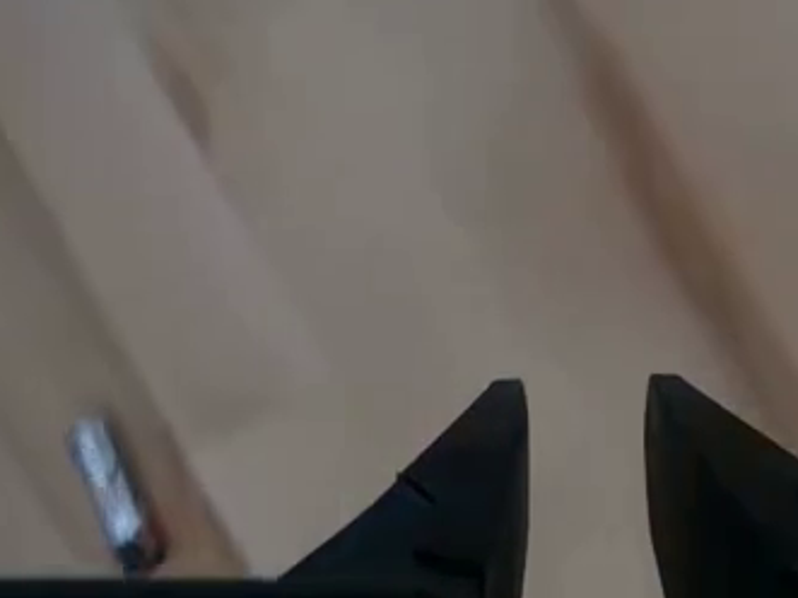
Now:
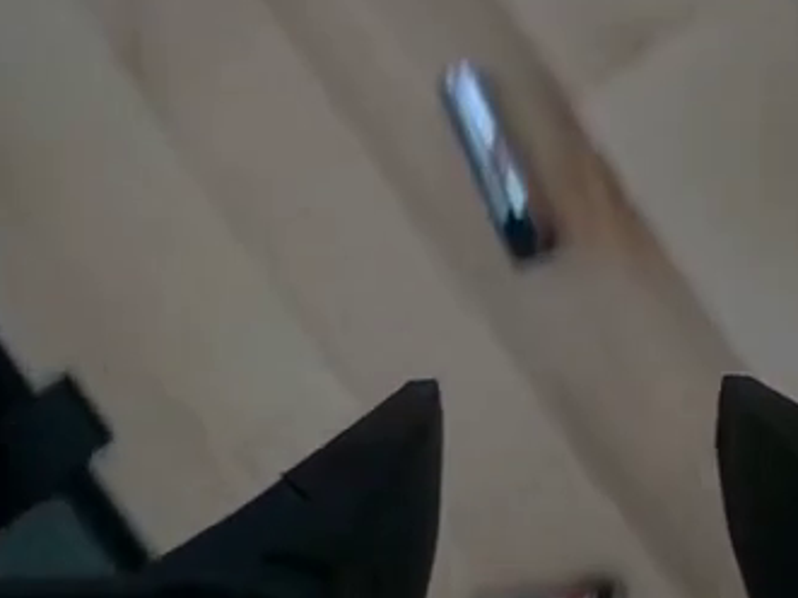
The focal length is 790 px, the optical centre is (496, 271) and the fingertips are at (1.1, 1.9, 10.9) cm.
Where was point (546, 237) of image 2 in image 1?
[153, 557]
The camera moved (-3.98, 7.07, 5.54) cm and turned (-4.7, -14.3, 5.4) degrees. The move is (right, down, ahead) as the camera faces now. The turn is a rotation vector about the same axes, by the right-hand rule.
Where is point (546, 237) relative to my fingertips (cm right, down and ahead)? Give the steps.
Match in image 1: (153, 557)
Lens distortion: small
Corrected for the turn = (153, 557) rotated by (4.7, 14.3, -5.4) degrees = (396, 488)
Disparity in y = 488 - 237 = 251 px
Pixels from centre = 488 - 271 = 217 px
Depth = (focal length * move down - pixels from centre * move ahead) / disparity = (790 * 7.07 - 217 * 5.54) / 251 = (5585.3 - 1202.18) / 251 = 4383.12 / 251 = 17.5 cm
Right of the camera = (x - centre x) * depth / focal length = (546 - 496) * 17.5 / 790 = 1.1 cm
Down from the camera = (y - centre y) * depth / focal length = (237 - 271) * 17.5 / 790 = -0.8 cm
Offset = (right, down, depth) - fingertips = (1.1, -0.8, 17.5) - (1.1, 1.9, 10.9) = (0.0, -2.7, 6.6) cm
Between the fingers? no
